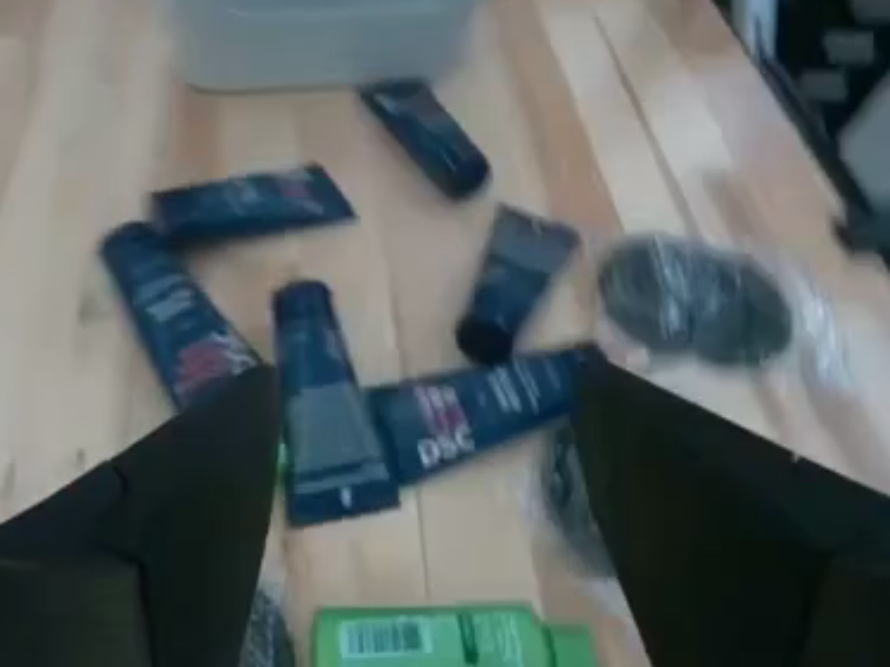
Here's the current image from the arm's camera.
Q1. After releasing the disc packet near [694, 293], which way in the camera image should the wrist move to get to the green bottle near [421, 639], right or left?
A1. left

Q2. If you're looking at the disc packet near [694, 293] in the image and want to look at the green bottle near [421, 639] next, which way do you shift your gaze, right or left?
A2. left

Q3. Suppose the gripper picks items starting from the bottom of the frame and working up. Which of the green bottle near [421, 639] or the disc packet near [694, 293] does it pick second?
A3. the disc packet

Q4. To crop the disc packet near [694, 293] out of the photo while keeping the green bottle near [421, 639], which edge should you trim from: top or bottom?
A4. top

